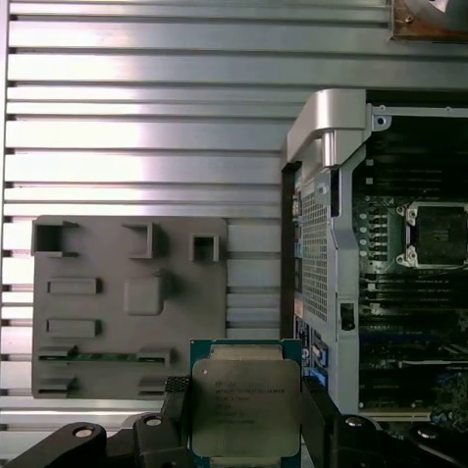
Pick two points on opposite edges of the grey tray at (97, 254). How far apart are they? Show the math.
Actual size ≈ 21.9 cm
Edges: (32, 307), (224, 308)
Apparent size = sqrt((224 - 32)^2 + (308 - 307)^2) = 192 px
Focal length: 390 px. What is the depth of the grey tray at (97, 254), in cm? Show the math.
Distance = focal length * actual size / apparent size = 390 * 21.9 / 192 = 44.5 cm
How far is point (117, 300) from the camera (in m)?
0.442
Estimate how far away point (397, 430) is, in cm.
42.0
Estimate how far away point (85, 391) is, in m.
0.437
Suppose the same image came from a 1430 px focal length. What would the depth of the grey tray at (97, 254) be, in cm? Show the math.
Distance = focal length * actual size / apparent size = 1430 * 21.9 / 192 = 163.1 cm
